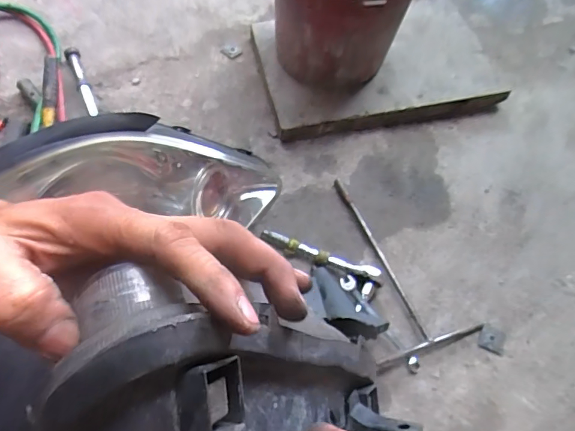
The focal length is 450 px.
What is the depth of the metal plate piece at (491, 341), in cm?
64.3
